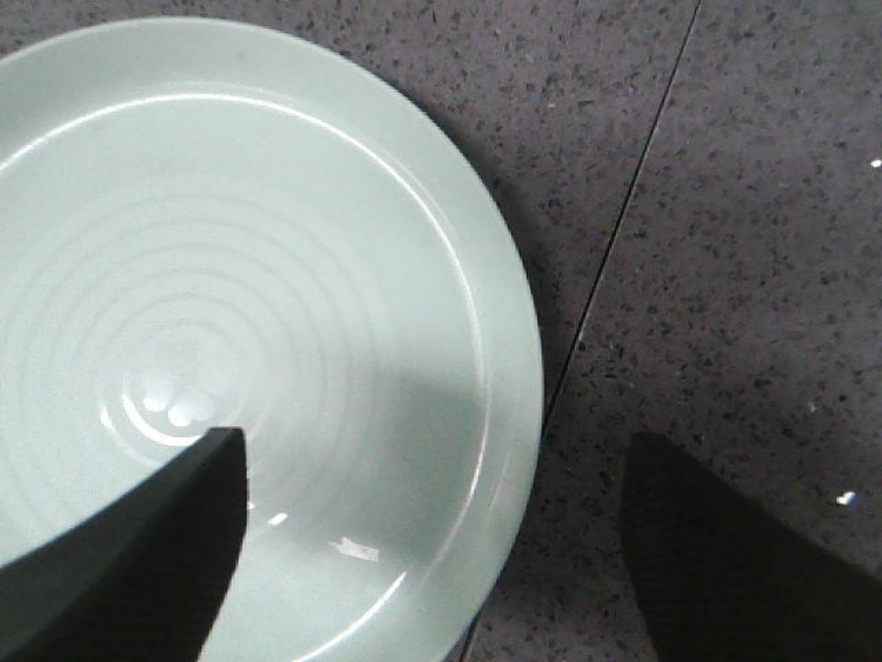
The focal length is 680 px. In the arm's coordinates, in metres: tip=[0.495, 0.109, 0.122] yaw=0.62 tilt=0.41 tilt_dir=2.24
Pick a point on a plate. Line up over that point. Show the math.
Plate: at (250, 242)
Spot straight below the gripper: (436, 438)
Gap right in the picture ≈ -0.050 m
Gap up in the picture ≈ 0.049 m
Picture right, in the arm's axes = (cos(yaw), sin(yaw)) = (cos(0.62), sin(0.62)) = (0.814, 0.581)
Picture up, in the arm's axes = (-sin(yaw), cos(yaw)) = (-0.581, 0.814)
Move = gap right × picture right + gap up × picture up = -0.050 × (0.814, 0.581) + 0.049 × (-0.581, 0.814) = (-0.069, 0.011) m
Target = tip + move = (0.495, 0.109) + (-0.069, 0.011) = (0.426, 0.120) m
Distance to move = √((-0.069)² + 0.011²) = 0.070 m
Lined up before the move (within 0.02 m)? 0.070 ≥ 0.02, so no
